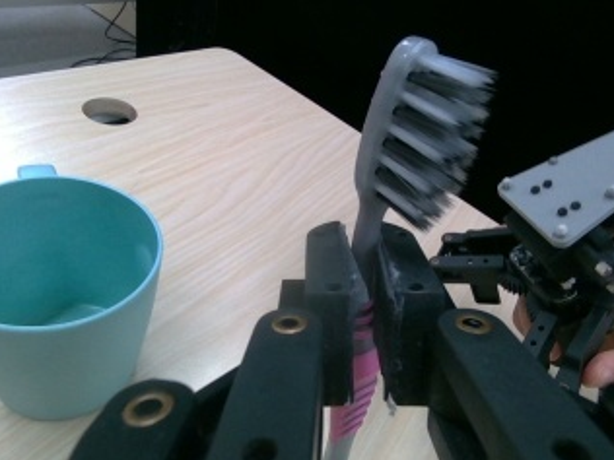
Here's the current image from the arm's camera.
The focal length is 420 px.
### What is the direct line distance between the pink handle near [346, 416] and the surface at [453, 350] in cm? Tell me briefly.
That's roughly 4.9 cm.

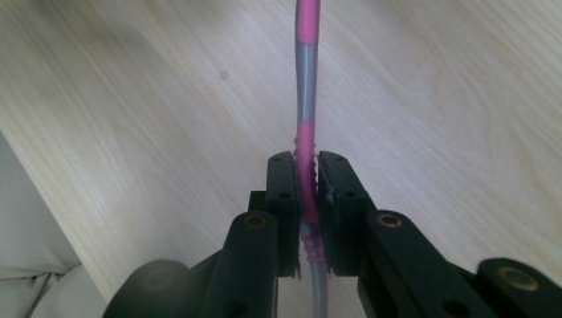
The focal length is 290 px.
### What is the direct line distance between the surface at [526, 151] and the pink-and-grey toothbrush near [305, 100] in cm? Tell me briefly.
That's roughly 15.3 cm.

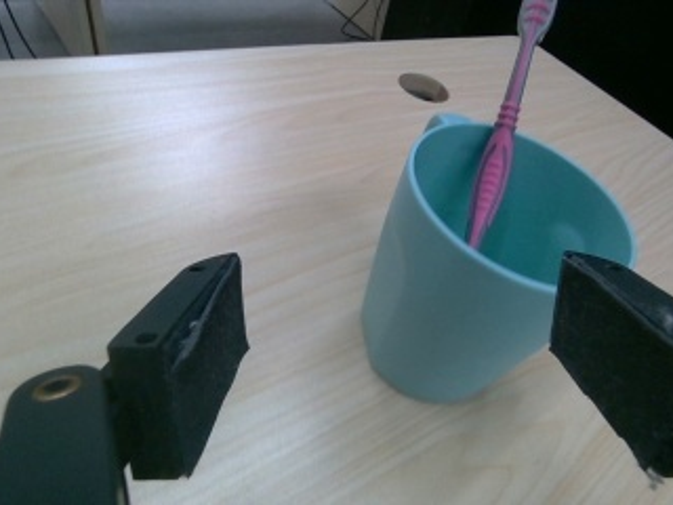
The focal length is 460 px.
### What is the direct line distance between the teal mug near [455, 304] and the pink toothbrush near [501, 137] in cm? Tell me briefly.
That's roughly 7.5 cm.

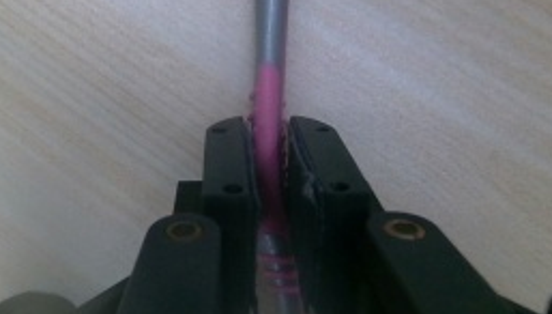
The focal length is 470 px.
### What is the direct line distance between the surface at [194, 35] and the pink-and-grey pen near [271, 33] in cm? Tell me briefly.
That's roughly 2.0 cm.

